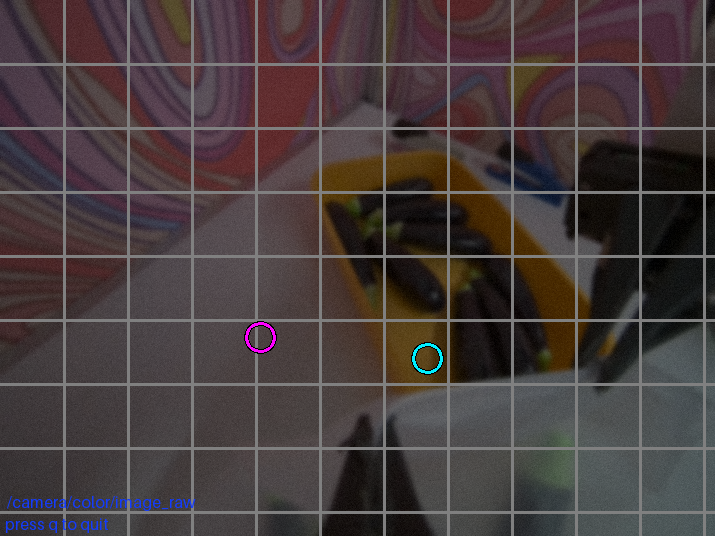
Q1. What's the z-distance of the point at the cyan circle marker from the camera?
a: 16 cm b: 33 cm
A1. b: 33 cm

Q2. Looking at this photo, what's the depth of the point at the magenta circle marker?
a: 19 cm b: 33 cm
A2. b: 33 cm

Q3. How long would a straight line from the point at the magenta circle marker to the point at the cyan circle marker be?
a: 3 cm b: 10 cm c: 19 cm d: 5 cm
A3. c: 19 cm

